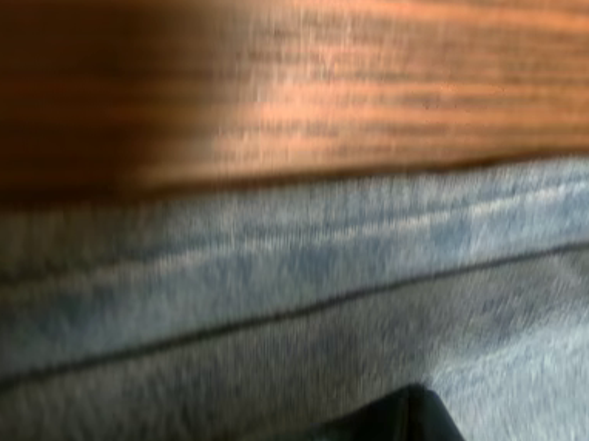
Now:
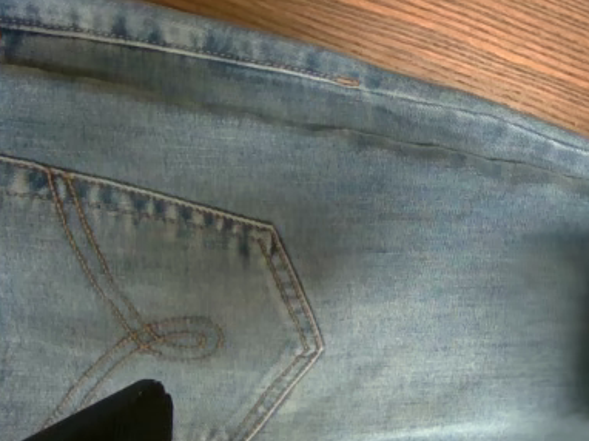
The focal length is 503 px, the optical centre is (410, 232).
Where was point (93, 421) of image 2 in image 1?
on the gripper
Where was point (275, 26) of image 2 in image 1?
out of view
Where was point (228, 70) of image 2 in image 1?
out of view
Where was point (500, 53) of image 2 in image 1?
out of view
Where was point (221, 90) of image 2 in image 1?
out of view
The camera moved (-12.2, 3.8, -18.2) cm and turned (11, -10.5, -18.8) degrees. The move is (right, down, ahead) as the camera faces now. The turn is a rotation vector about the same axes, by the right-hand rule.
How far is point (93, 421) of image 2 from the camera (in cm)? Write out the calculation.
In image 1: it moves with the camera, so can't triangulate
Depth by eye ≈ 7.4 cm
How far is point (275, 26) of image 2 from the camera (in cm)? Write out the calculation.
In image 1: out of view, so can't triangulate
Depth by eye ≈ 21.7 cm
